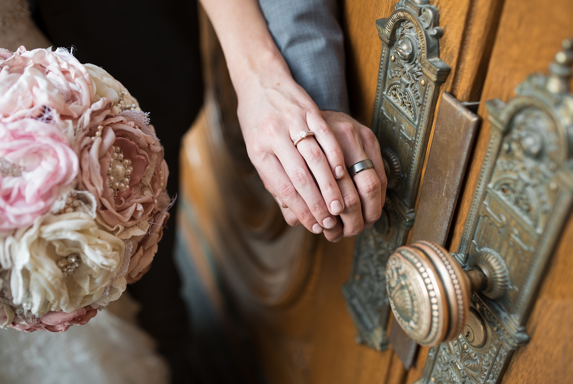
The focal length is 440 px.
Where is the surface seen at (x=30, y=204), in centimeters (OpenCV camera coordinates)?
(-19, 1, 32)

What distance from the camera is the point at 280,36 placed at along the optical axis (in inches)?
20.8

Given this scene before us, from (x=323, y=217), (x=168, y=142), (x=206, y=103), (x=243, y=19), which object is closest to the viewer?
(x=323, y=217)

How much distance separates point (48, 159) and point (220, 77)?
0.67 meters

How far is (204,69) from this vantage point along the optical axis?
1128mm

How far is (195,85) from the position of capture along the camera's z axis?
0.88m

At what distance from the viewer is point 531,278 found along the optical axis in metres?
0.33

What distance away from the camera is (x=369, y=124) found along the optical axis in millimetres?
508

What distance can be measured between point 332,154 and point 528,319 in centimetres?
21

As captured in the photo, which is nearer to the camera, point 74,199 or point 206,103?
point 74,199

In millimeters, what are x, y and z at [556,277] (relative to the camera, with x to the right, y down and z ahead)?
(188, 59, 312)

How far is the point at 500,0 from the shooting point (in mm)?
313

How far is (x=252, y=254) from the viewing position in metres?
1.08

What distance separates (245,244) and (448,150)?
80cm

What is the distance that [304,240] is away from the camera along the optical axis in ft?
2.48

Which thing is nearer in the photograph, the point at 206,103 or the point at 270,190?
the point at 270,190

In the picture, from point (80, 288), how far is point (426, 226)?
0.32 metres

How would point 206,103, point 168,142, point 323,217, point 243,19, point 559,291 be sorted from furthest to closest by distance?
1. point 206,103
2. point 168,142
3. point 243,19
4. point 323,217
5. point 559,291

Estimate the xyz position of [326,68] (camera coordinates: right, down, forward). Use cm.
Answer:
(4, -14, 50)

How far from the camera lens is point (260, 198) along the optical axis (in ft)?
3.10

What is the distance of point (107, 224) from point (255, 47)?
276 millimetres

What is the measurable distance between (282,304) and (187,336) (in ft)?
1.08

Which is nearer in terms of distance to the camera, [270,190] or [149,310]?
[270,190]
